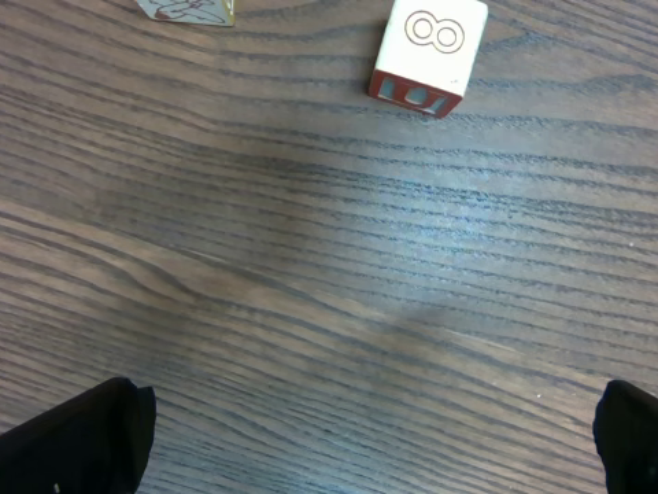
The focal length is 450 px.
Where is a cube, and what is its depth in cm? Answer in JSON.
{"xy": [433, 32], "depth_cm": 13.9}
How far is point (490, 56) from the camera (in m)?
0.171
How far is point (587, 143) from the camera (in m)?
0.174
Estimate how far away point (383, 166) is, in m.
0.171
